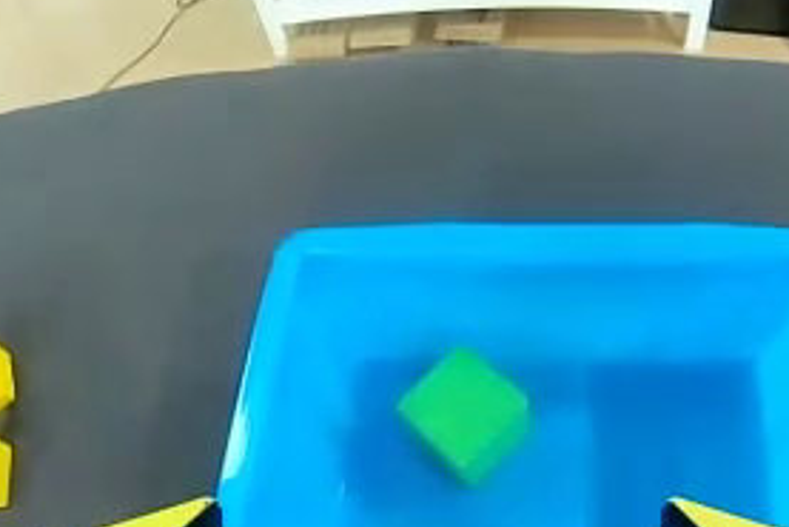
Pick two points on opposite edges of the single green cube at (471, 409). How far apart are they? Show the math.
Actual span ~ 3.3 cm
Opposite edges: (429, 452), (505, 375)
Span in pixels = sqrt((505 - 429)**2 + (452 - 375)**2) = 108 px
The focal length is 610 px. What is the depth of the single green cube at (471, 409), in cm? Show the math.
Distance from the camera = focal length * actual span / span in pixels = 610 * 3.3 / 108 = 18.6 cm
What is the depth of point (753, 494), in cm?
18.1
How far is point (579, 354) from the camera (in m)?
0.205
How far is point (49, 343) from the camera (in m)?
0.249
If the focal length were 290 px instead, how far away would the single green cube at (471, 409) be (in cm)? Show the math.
Distance from the camera = focal length * actual span / span in pixels = 290 * 3.3 / 108 = 8.9 cm
